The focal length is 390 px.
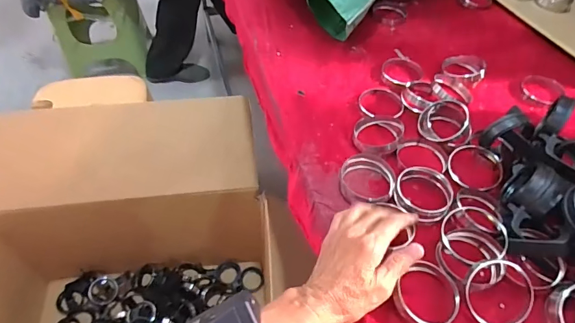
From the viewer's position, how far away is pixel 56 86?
1008 mm

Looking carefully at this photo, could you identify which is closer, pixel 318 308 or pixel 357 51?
pixel 318 308

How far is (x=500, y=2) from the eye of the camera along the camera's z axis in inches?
33.33

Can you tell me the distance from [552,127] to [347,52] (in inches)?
14.00

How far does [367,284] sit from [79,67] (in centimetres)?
171.8

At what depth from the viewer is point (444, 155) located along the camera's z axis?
565 mm

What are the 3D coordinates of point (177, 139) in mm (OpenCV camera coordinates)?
(-268, -55, 958)

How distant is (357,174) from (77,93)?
800mm

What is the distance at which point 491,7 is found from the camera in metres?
0.842

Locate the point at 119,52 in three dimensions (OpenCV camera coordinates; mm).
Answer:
(-733, -478, 1718)

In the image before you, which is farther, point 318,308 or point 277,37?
point 277,37

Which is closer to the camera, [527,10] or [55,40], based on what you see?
[527,10]

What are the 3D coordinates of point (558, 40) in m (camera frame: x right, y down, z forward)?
(0.537, -0.240, 0.779)

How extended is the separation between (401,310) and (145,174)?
2.345 feet

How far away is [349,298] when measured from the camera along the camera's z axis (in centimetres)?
38.0

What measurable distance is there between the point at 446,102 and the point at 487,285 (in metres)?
0.282

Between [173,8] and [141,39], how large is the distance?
267mm

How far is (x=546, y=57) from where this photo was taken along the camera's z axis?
0.741 m

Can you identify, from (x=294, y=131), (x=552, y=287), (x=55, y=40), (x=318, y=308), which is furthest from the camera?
(x=55, y=40)

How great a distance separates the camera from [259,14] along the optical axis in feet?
2.650

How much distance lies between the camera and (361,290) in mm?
382

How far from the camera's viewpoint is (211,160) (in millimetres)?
948

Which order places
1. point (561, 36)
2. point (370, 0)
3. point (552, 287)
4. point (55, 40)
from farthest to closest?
point (55, 40) → point (561, 36) → point (370, 0) → point (552, 287)
